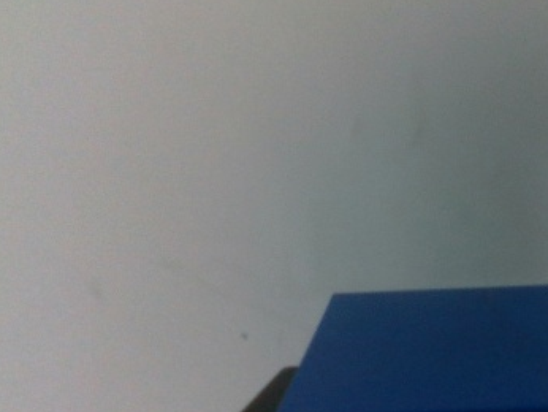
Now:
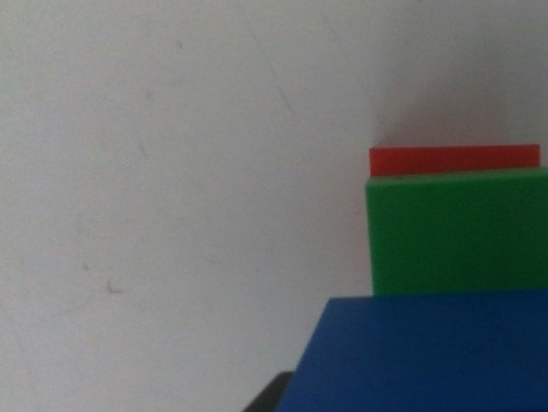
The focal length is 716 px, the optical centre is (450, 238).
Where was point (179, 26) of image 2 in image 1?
out of view
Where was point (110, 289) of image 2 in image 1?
out of view
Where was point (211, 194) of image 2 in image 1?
out of view
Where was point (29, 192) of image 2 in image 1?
out of view
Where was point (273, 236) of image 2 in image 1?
out of view
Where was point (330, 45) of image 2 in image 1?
out of view
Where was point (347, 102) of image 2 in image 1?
out of view
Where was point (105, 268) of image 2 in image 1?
out of view
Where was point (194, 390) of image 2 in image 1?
out of view
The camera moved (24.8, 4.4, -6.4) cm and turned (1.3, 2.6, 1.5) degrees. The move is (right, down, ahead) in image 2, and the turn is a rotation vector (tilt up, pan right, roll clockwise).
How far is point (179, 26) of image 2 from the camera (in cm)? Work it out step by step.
Same point in image 1: out of view, so can't triangulate
Estimated depth: about 23.9 cm
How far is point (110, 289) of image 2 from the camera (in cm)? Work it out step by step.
Same point in image 1: out of view, so can't triangulate
Estimated depth: about 24.9 cm
